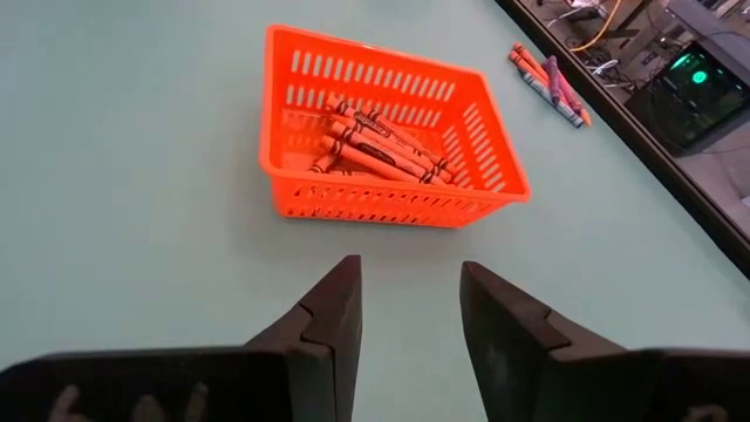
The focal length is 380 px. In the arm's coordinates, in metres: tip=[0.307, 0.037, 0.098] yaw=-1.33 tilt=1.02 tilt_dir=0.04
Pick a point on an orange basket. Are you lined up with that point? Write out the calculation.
Orange basket: at (387, 140)
Spot straight below the gripper: (339, 364)
Gap right in the picture ≈ 0.019 m
Gap up in the picture ≈ 0.141 m
Picture right, in the arm's axes = (cos(yaw), sin(yaw)) = (cos(-1.33), sin(-1.33)) = (0.238, -0.971)
Picture up, in the arm's axes = (-sin(yaw), cos(yaw)) = (0.971, 0.238)
Move = gap right × picture right + gap up × picture up = 0.019 × (0.238, -0.971) + 0.141 × (0.971, 0.238) = (0.141, 0.015) m
Target = tip + move = (0.307, 0.037) + (0.141, 0.015) = (0.448, 0.052) m
Distance to move = √(0.141² + 0.015²) = 0.142 m
Lined up (within 0.02 m)? 0.142 ≥ 0.02, so no
